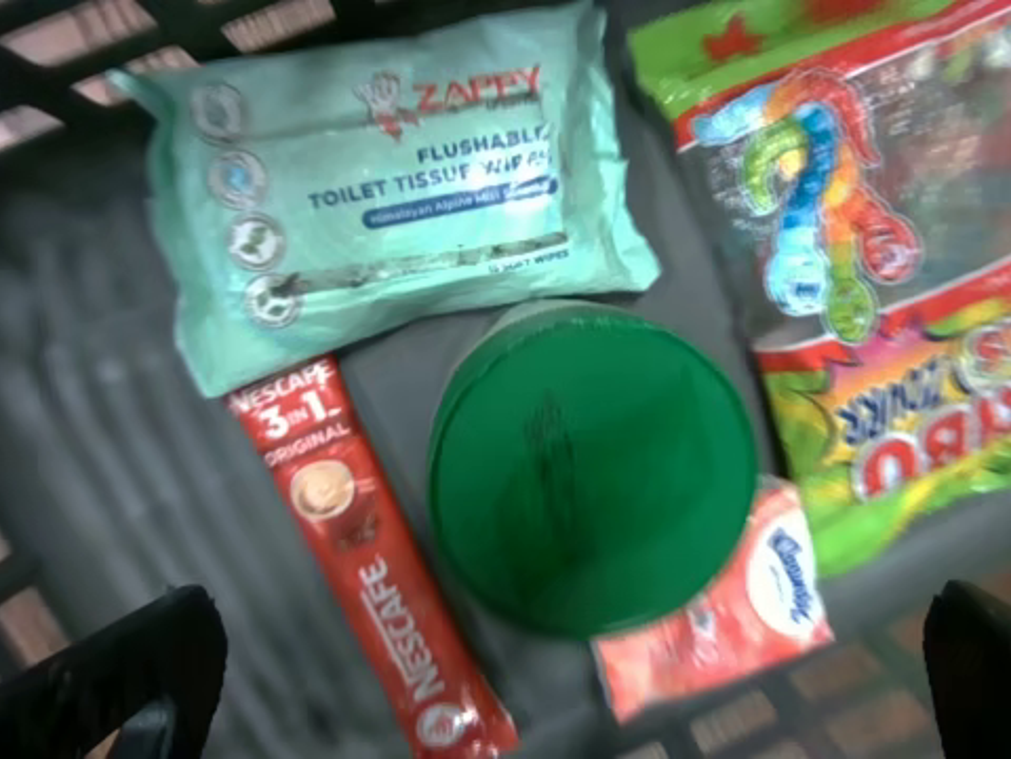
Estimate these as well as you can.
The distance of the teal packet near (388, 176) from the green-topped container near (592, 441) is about 8.9 cm.
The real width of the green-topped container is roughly 6.4 cm.
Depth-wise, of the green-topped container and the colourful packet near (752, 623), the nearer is the green-topped container.
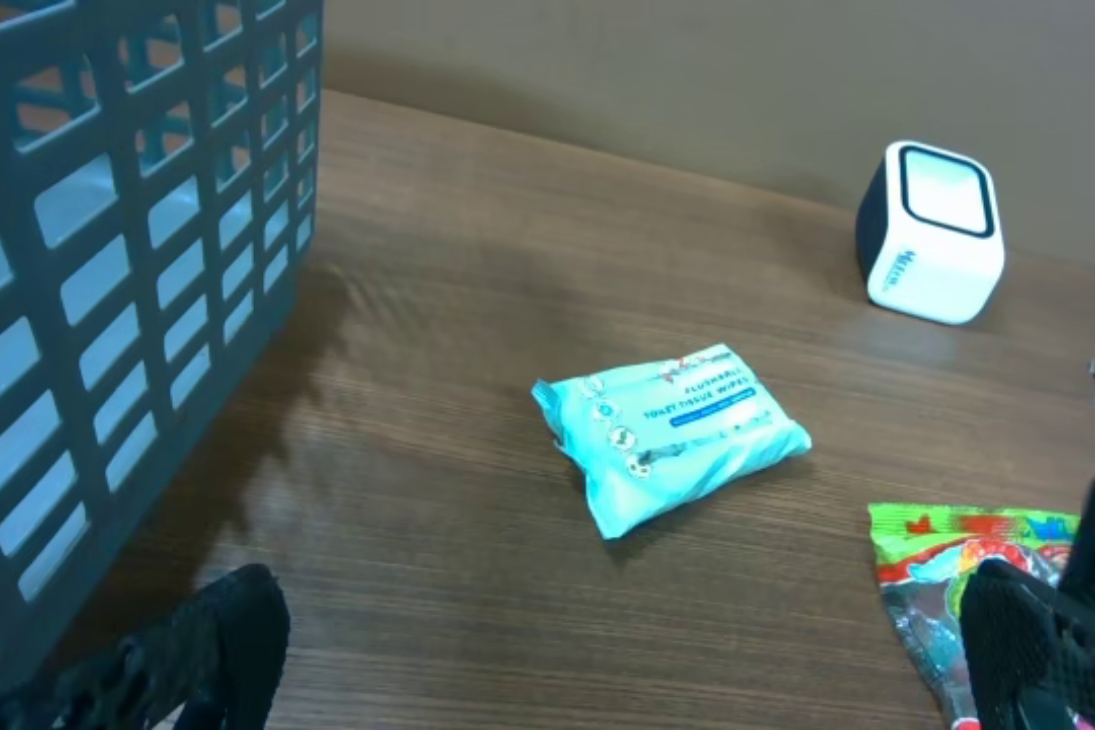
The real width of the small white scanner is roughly 11.5 cm.
